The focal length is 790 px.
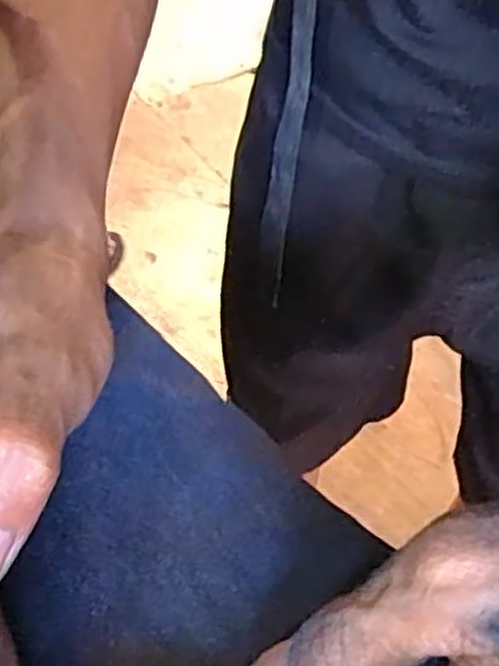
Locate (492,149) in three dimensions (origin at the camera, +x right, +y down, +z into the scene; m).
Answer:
(0.128, -0.096, 0.450)

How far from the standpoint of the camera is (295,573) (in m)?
0.21

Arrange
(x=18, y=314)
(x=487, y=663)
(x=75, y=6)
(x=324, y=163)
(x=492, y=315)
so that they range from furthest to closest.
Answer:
1. (x=492, y=315)
2. (x=324, y=163)
3. (x=75, y=6)
4. (x=18, y=314)
5. (x=487, y=663)

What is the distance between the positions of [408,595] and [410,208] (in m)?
0.39

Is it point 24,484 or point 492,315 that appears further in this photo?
point 492,315

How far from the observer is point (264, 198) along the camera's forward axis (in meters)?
0.54

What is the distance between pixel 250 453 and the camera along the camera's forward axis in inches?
9.39

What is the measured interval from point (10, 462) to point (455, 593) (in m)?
0.09

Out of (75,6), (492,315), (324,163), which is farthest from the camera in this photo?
(492,315)

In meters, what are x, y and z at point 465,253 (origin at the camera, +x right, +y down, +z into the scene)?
(0.133, -0.048, 0.520)

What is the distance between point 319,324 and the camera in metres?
0.59

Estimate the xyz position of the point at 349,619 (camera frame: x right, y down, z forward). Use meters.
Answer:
(0.021, 0.062, 0.167)

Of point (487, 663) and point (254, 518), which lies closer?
point (487, 663)

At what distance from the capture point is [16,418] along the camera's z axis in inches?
6.18

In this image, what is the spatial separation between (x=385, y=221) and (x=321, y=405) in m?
0.20

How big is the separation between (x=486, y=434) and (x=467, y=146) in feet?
0.95

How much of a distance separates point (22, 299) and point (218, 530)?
0.282ft

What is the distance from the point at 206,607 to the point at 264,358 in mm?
442

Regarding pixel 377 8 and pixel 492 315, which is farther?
pixel 492 315

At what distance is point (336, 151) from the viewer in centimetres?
49.8

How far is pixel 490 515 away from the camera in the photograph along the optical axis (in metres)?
0.15

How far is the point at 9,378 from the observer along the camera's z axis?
0.17 m

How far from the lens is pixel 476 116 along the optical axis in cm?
44.1
